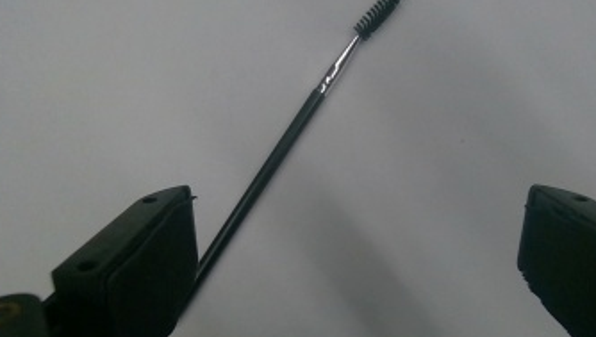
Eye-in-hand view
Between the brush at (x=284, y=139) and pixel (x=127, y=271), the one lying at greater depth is the brush at (x=284, y=139).
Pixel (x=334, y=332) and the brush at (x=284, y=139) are 85 mm apart.
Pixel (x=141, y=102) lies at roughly 173 mm from the camera.
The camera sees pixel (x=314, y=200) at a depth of 166 mm.
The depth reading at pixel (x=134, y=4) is 177 mm.
